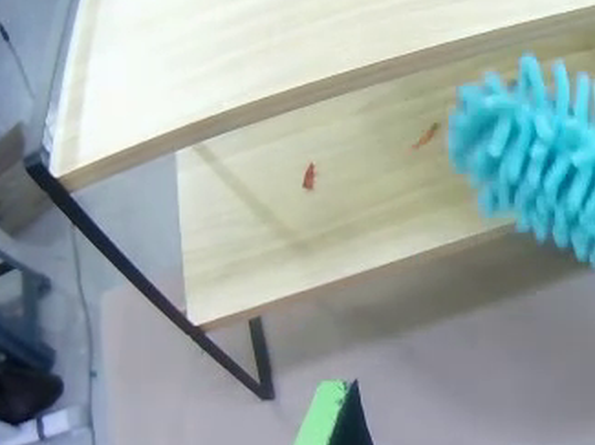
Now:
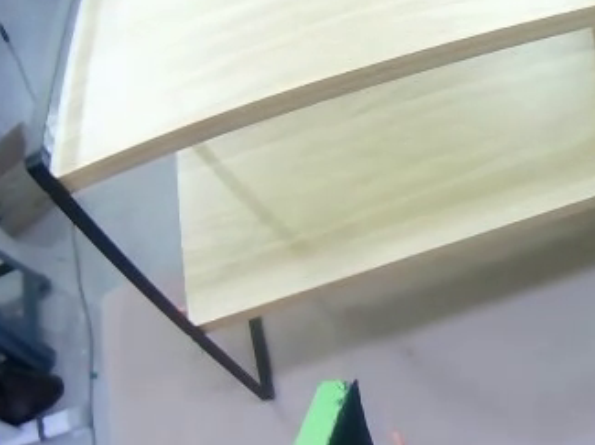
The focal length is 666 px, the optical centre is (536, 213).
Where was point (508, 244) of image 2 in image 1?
[508, 244]
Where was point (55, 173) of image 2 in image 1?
[54, 172]
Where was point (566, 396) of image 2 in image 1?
[567, 396]
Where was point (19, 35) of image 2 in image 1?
[18, 34]
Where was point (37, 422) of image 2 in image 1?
[36, 421]
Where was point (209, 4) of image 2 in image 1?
[209, 3]
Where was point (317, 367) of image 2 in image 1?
[317, 366]
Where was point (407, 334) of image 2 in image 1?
[407, 333]
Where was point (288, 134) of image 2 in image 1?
[288, 133]
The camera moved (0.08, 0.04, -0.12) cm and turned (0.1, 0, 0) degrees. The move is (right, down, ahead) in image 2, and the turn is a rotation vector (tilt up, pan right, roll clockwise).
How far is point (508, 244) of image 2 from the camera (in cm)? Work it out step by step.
Same point in image 1: (508, 244)
Lens distortion: small
Corrected for the turn = (508, 244) rotated by (-0.1, 0, 0) degrees = (508, 245)
Shift in y = 245 - 244 = 1 px, too small to triangulate
Depth ≈ 64.3 cm
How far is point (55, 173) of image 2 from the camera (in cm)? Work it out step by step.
Same point in image 1: (54, 172)
Lens distortion: too large to triangulate
Depth ≈ 27.9 cm
